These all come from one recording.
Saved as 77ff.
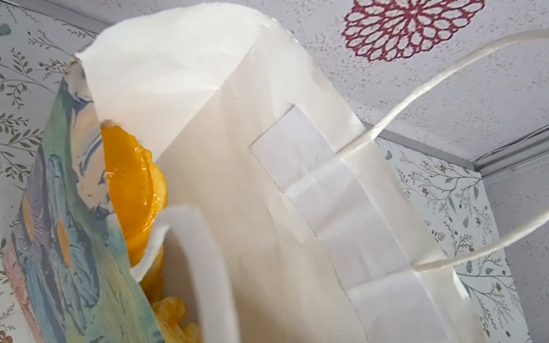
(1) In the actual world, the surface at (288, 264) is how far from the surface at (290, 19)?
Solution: 15.8 in.
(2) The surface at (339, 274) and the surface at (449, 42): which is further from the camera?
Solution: The surface at (449, 42).
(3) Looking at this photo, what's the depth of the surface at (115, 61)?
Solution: 6.6 in.
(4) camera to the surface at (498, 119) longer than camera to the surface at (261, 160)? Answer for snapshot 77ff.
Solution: Yes.
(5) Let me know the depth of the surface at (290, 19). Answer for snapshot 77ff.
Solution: 22.1 in.
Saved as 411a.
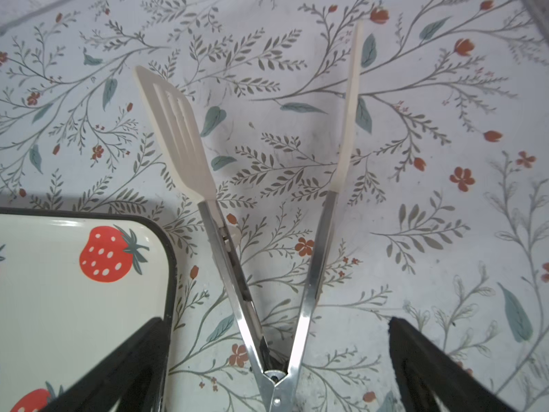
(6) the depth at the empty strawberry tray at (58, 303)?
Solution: 8.0 in.
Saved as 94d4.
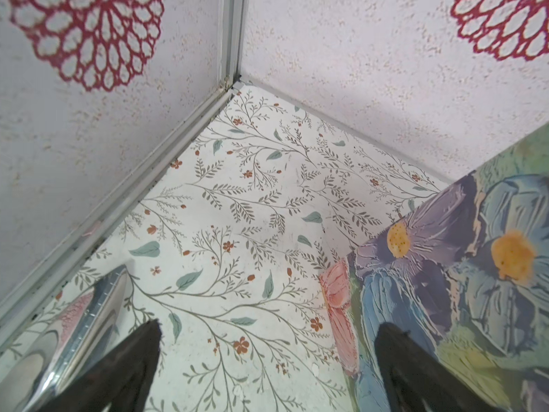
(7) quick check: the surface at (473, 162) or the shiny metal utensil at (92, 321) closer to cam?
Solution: The shiny metal utensil at (92, 321).
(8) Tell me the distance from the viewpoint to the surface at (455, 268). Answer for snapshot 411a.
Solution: 6.4 in.
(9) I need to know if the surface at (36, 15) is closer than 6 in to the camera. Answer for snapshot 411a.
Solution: No.
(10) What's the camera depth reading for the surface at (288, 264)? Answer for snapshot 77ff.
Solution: 9.4 in.
